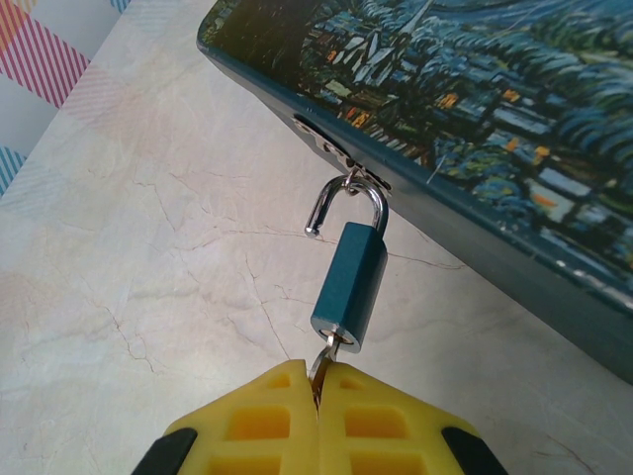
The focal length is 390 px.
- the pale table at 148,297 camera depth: 22.9 centimeters
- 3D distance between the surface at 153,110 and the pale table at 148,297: 18.6 centimeters
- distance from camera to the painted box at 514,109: 6.2 centimeters
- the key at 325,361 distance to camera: 8.9 centimeters
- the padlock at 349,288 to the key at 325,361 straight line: 1.8 centimeters
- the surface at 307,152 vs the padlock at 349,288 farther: The surface at 307,152
